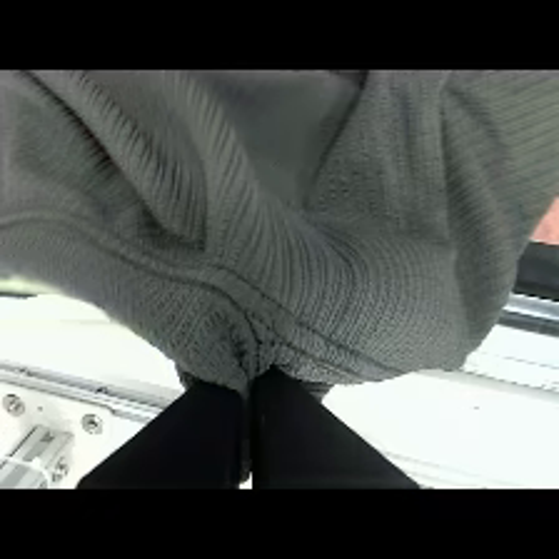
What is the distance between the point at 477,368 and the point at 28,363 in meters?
0.356

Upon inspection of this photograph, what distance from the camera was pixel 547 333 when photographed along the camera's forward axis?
0.367 m

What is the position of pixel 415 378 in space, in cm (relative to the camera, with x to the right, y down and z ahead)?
(12.3, 4.9, 40.6)

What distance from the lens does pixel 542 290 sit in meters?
0.356

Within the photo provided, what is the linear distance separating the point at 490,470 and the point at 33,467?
0.356m

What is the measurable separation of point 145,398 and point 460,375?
245 millimetres

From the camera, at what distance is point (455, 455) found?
421 millimetres

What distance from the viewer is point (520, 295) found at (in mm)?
362

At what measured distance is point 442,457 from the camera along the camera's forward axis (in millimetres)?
425

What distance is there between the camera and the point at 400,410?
1.371ft

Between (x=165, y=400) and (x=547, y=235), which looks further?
(x=165, y=400)

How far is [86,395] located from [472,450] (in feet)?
1.019

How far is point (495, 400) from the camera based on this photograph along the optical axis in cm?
39.6

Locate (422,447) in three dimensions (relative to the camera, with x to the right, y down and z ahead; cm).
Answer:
(13.4, 10.3, 42.6)

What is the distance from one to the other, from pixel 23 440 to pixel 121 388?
10.5 cm

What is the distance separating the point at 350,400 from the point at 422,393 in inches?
2.03

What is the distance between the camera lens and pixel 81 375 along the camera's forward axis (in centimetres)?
48.1

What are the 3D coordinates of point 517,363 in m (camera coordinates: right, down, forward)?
(0.183, 0.035, 0.381)

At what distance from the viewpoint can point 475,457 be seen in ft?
1.372
